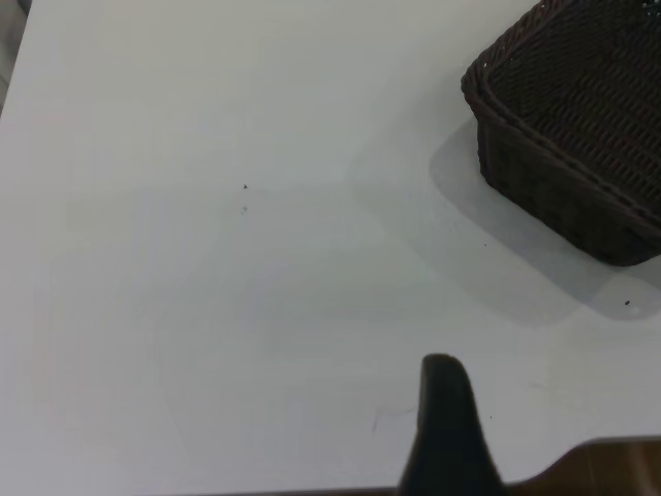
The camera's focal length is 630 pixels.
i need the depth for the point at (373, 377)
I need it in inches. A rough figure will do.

Looks like 17 in.

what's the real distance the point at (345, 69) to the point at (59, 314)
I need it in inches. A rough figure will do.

My estimate is 12 in.

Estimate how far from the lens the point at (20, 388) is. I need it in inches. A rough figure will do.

Somewhere near 17 in.

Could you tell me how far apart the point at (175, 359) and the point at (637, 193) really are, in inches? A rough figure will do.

About 14 in.

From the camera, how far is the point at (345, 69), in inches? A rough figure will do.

About 22 in.

